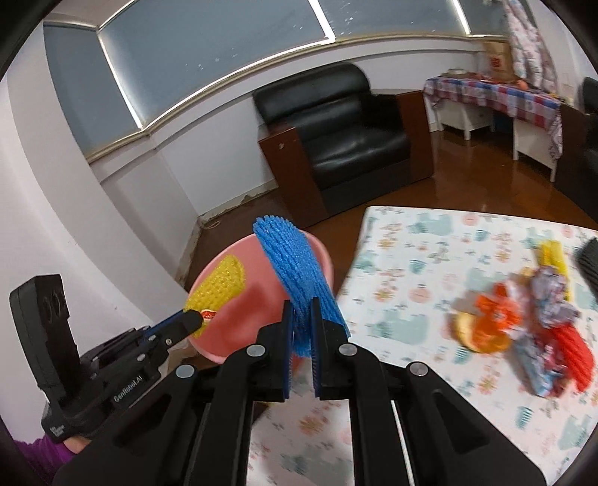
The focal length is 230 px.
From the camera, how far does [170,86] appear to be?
1.193 meters

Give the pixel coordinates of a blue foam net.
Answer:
(295, 270)

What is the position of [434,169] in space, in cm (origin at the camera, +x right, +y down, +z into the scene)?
(80.7, -46.0, 116.0)

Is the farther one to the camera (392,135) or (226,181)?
(226,181)

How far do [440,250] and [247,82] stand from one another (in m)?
1.658

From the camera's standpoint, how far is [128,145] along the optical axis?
1093mm

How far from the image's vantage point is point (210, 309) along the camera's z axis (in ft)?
0.612

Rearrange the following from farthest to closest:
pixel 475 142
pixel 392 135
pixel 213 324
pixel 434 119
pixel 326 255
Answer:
1. pixel 434 119
2. pixel 475 142
3. pixel 392 135
4. pixel 213 324
5. pixel 326 255

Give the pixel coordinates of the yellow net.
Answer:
[221,283]

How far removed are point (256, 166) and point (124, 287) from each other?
4.595ft

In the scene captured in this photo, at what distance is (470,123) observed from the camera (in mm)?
1339

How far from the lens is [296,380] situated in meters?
0.209

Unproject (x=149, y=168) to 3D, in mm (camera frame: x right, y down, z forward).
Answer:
(-1083, -559, 1331)

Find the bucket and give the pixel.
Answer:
(240,322)

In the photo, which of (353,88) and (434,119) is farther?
(434,119)

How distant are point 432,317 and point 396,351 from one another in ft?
0.179

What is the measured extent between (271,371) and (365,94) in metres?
1.589

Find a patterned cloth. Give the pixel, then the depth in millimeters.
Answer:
(430, 261), 261 millimeters

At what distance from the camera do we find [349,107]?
4.237 feet

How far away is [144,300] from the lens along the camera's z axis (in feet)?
2.383

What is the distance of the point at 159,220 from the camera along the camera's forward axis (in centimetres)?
133.6
